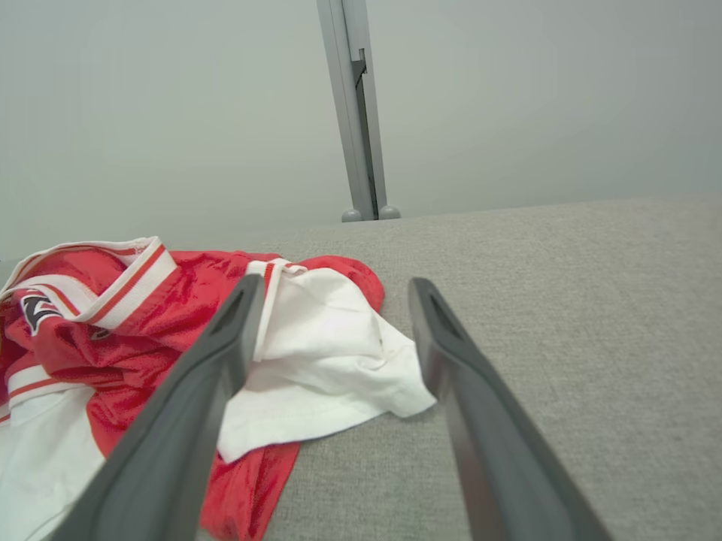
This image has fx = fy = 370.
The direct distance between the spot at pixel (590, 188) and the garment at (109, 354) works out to 69 centimeters.
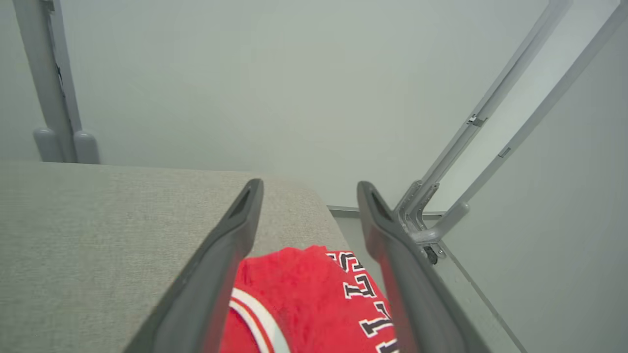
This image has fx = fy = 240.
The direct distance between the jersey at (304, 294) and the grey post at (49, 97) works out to 61 centimeters.
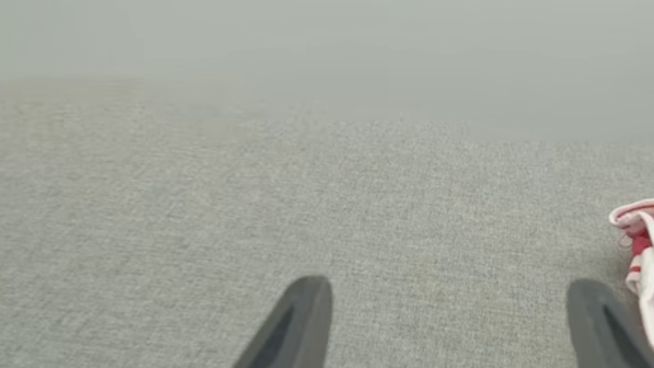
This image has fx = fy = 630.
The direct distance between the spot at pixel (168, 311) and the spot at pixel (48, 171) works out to 13 centimeters.
